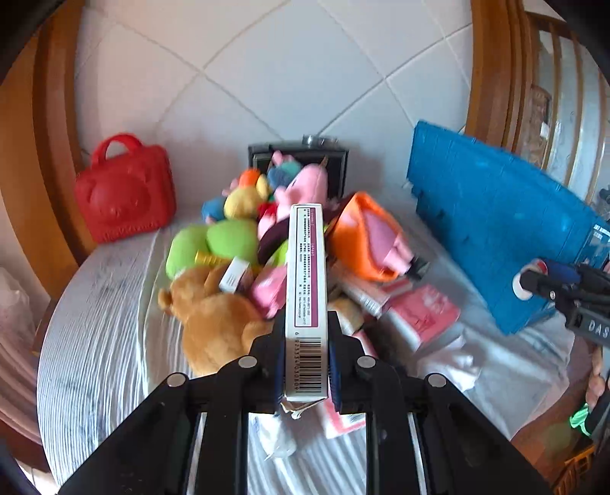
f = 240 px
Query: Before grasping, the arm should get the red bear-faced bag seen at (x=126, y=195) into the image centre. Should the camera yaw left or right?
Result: left
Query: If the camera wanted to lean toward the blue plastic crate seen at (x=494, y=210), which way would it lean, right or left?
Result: right
